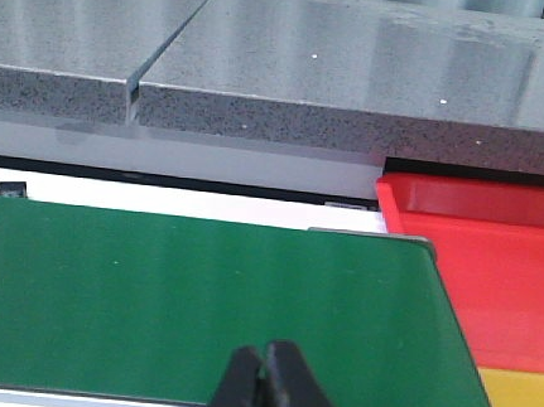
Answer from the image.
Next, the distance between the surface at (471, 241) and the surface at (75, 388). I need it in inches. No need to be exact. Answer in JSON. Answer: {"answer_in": 15}
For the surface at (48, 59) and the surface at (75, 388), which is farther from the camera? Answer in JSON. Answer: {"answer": "surface at (48, 59)"}
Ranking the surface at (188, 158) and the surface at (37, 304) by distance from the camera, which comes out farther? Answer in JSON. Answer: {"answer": "surface at (188, 158)"}
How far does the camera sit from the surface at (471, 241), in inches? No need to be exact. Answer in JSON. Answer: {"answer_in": 21}
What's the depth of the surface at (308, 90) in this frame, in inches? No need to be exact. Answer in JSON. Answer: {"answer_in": 22}
